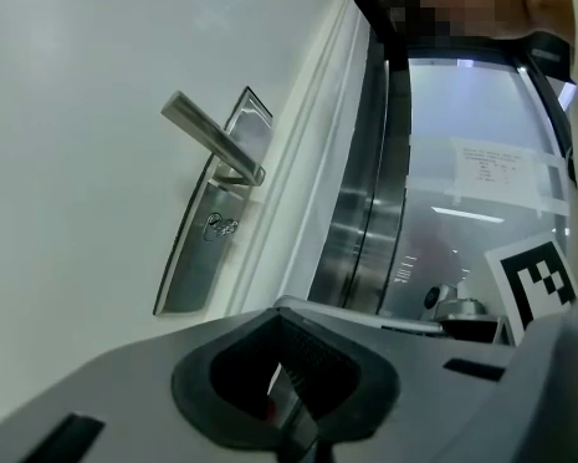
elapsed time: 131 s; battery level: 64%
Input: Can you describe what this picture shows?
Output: A tilted, close-up view from a gripper shows a white door with a metal handle and lock, next to a dark-framed glass panel with a paper notice on it.
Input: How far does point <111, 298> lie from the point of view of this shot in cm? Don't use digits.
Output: fourteen centimetres
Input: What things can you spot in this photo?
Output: A white door, a metal lever handle, a lock, a glass panel, a paper notice, a black-and-white square marker and parts of a gripper.
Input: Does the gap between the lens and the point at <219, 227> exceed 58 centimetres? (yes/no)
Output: no
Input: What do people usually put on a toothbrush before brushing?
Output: Toothpaste
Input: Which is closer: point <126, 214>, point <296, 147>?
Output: point <126, 214>
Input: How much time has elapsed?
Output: 131 seconds
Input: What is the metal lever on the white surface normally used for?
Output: Opening the door
